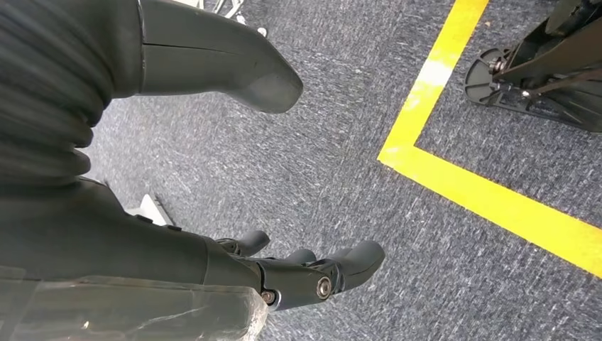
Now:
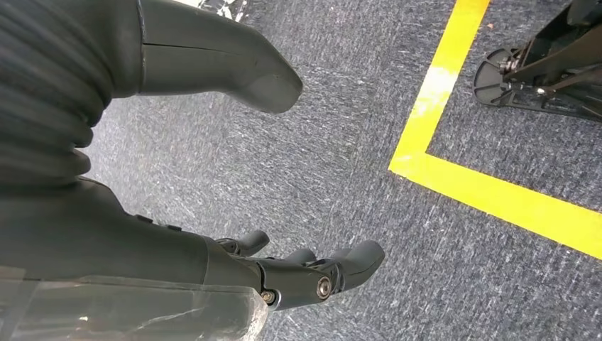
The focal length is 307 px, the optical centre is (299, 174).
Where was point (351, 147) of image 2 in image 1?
[343, 135]
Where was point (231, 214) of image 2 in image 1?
[226, 192]
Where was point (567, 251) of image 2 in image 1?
[535, 249]
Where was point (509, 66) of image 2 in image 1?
[498, 66]
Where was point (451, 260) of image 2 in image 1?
[428, 250]
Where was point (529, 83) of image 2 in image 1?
[517, 85]
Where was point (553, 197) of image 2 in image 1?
[528, 197]
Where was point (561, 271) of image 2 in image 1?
[527, 267]
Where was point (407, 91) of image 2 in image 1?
[401, 84]
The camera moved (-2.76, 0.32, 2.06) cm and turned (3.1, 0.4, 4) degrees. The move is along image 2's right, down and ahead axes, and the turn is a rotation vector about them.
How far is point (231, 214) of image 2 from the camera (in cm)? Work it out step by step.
Same point in image 1: (226, 192)
Lens distortion: small
Without the rotation = (226, 192) rotated by (-3.1, -0.4, -4) degrees = (225, 214)
Disparity in x = 225 - 231 = -6 px, too small to triangulate
Estimated depth: about 104.8 cm
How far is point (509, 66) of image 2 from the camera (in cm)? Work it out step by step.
Same point in image 1: (498, 66)
Lens distortion: small
Without the rotation = (498, 66) rotated by (-3.1, -0.4, -4) degrees = (484, 72)
Disparity in x = 484 - 509 = -25 px
Pixels from centre = 484 - 299 = 185 px
Depth = (focal length * move right - pixels from centre * move ahead) / disparity = (307 * (-2.76) - 185 * 2.06) / (-25) = (-847.32 - 381.1) / (-25) = -1228.42 / (-25) = 49.1 cm
